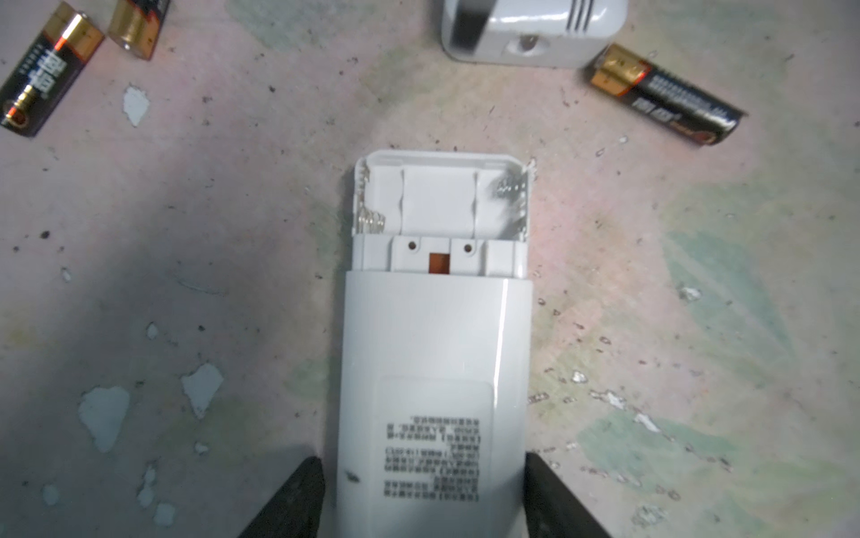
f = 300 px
Q1. Is my end effector aligned on the small white remote control inside 20 mm? (yes/no)
A1. No.

Q2. Forward gap along the gripper's pointing direction between gripper tips and the small white remote control? Use mm. Digits only.
A2. 9

